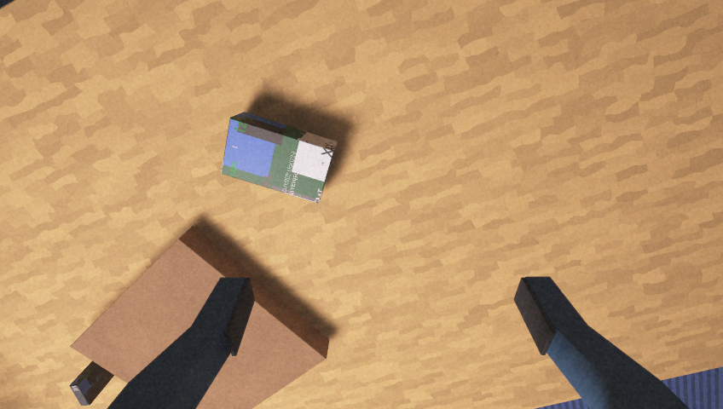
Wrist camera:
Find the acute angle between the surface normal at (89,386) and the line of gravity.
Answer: 90°
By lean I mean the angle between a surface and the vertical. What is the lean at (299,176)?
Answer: 90°
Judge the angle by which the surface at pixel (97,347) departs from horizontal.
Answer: 0°
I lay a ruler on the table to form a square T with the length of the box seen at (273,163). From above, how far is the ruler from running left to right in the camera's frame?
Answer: 77°
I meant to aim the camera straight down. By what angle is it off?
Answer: 23°
